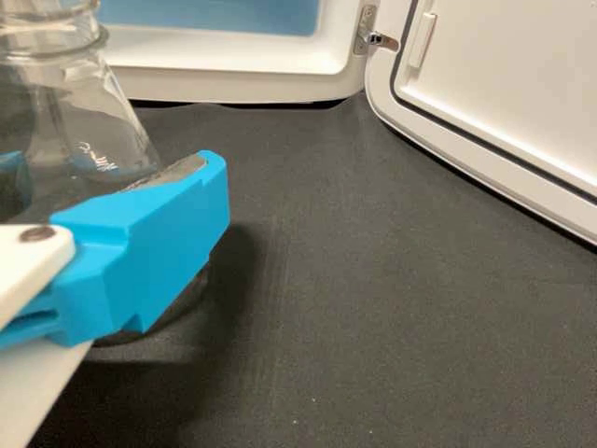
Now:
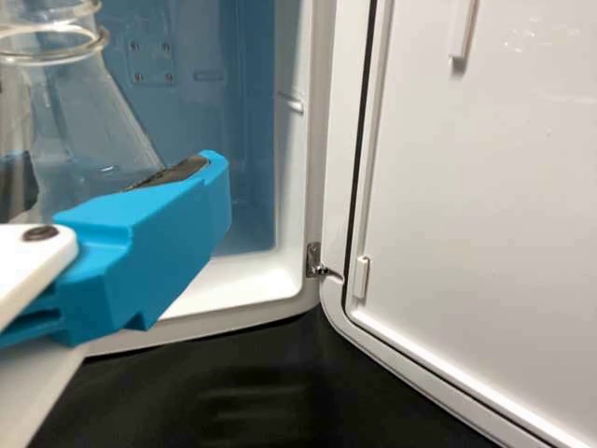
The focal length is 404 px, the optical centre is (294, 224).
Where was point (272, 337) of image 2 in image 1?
[308, 115]
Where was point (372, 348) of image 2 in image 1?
[416, 127]
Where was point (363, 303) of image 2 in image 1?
[416, 76]
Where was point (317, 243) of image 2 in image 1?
[373, 6]
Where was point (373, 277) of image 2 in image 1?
[437, 39]
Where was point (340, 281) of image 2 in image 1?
[395, 50]
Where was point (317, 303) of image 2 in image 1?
[360, 88]
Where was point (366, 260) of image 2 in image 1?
[433, 16]
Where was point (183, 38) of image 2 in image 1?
out of view
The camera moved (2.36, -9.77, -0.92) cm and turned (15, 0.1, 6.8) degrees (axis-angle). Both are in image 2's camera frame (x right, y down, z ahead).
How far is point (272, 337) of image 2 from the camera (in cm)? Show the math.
Same point in image 1: (308, 115)
Lens distortion: small
Corrected for the turn = (308, 115) rotated by (-15, -0.1, -6.8) degrees = (300, 222)
Parallax in y = 222 − 337 = -115 px
Pixels from centre = 222 − 224 = -2 px
Depth = (focal length × move down − pixels from centre × move ahead) ÷ parallax = (404 × (-9.77) − (-2) × (-0.92)) ÷ (-115) = (-3947.08 − 1.84) ÷ (-115) = -3948.92 ÷ (-115) = 34.3 cm
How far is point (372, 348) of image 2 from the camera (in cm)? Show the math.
Same point in image 1: (416, 127)
Lens distortion: small
Corrected for the turn = (416, 127) rotated by (-15, -0.1, -6.8) degrees = (406, 221)
Parallax in y = 221 − 348 = -127 px
Pixels from centre = 221 − 224 = -3 px
Depth = (focal length × move down − pixels from centre × move ahead) ÷ parallax = (404 × (-9.77) − (-3) × (-0.92)) ÷ (-127) = (-3947.08 − 2.76) ÷ (-127) = -3949.84 ÷ (-127) = 31.1 cm
